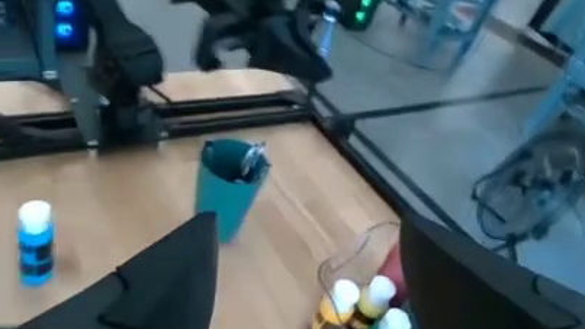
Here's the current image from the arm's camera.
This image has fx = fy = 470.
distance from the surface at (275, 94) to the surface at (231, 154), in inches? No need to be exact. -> 14 in
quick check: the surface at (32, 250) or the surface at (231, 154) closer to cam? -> the surface at (32, 250)
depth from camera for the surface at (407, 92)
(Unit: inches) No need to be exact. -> 127 in
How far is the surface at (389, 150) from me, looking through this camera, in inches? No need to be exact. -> 102 in
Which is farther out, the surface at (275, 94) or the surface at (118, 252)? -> the surface at (275, 94)
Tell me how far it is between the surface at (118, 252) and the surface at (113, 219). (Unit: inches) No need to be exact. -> 2 in
